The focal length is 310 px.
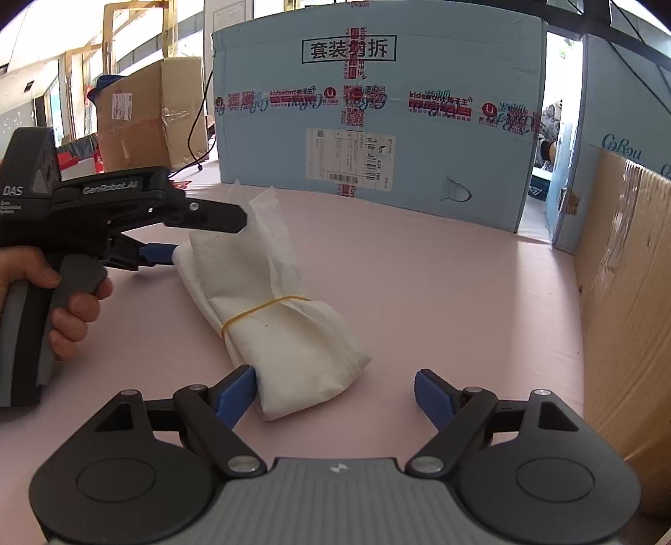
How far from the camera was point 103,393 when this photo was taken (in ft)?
0.50

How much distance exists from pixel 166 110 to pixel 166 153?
10.4cm

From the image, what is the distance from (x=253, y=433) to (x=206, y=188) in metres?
0.46

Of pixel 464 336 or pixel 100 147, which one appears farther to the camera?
pixel 100 147

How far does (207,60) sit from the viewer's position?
65.64 inches

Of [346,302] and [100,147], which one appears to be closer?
[346,302]

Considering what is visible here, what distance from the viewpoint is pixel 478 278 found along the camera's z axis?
10.24 inches

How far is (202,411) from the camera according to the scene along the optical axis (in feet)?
0.25

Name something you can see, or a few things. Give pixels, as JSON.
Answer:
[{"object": "yellow rubber band", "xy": [260, 307]}]

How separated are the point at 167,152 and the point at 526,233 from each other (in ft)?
2.37

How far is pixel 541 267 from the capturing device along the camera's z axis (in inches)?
11.01

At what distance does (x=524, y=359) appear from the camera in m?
0.18

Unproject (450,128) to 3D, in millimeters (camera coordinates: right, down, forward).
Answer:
(132, -196, 308)

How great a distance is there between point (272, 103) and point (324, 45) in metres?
0.12

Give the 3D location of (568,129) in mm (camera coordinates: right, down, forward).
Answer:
(301, -218, 278)

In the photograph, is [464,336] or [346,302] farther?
[346,302]

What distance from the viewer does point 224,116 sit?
1.391ft

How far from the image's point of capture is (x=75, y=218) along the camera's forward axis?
0.409 ft
